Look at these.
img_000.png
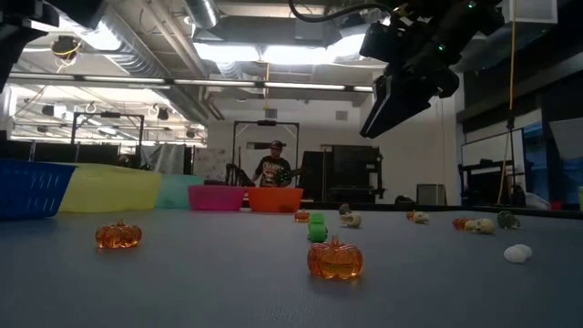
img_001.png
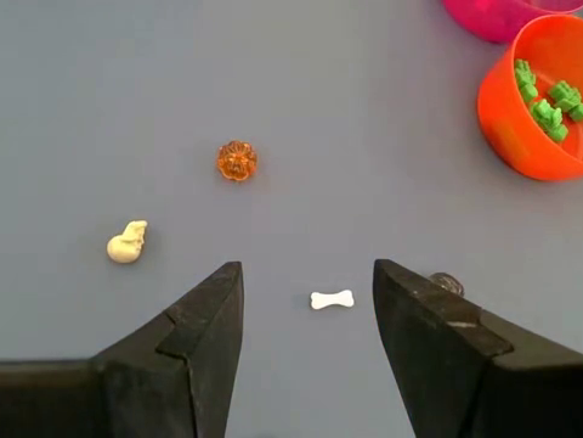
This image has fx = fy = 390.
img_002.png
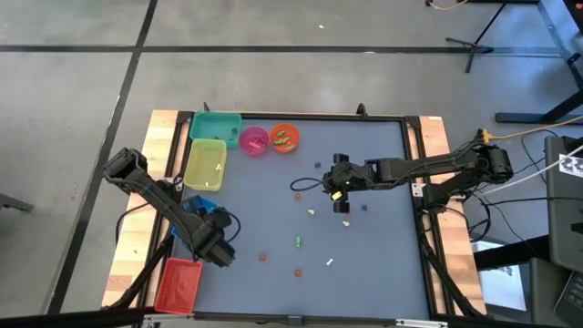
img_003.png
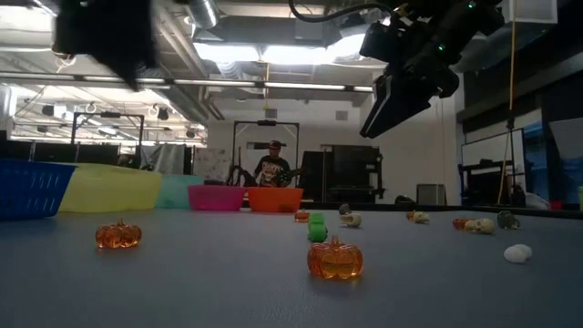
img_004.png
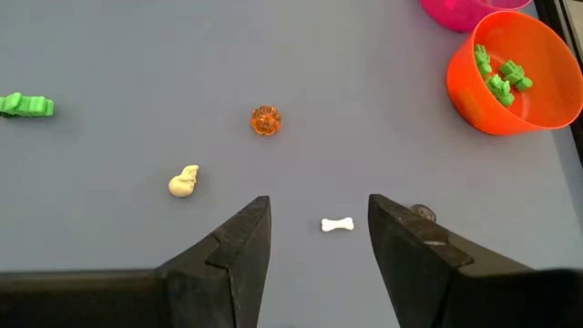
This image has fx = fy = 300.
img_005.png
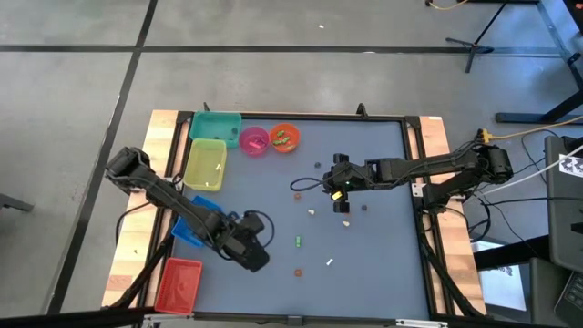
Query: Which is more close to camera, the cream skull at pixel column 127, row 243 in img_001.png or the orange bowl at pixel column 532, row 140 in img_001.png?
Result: cream skull
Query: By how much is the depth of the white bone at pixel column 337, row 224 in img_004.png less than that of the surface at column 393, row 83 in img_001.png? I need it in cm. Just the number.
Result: 6.1
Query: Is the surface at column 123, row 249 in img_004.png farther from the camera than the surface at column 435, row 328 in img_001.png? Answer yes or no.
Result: Yes
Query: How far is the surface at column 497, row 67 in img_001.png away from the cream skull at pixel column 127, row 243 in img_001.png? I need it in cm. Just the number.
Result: 26.9
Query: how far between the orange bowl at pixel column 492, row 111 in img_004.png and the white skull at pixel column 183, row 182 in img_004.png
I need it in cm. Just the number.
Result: 25.6
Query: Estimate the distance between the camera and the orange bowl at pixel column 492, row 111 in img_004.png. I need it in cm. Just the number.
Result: 25.0
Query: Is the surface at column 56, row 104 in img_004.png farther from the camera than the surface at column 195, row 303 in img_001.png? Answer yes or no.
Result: Yes
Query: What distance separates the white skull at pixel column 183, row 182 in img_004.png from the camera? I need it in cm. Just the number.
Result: 19.8
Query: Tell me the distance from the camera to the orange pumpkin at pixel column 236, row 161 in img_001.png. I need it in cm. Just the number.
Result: 22.7
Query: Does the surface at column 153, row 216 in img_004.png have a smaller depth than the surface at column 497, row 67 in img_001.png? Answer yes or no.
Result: Yes
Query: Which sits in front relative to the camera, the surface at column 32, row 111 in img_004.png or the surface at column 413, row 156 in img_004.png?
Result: surface at column 32, row 111 in img_004.png
